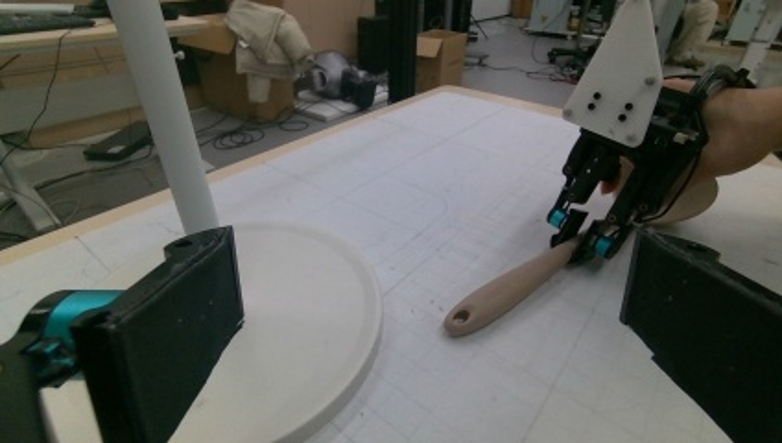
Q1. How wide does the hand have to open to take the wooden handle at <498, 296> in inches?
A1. Roughly 0.8 inches.

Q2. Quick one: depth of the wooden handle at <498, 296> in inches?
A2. Approximately 10.8 inches.

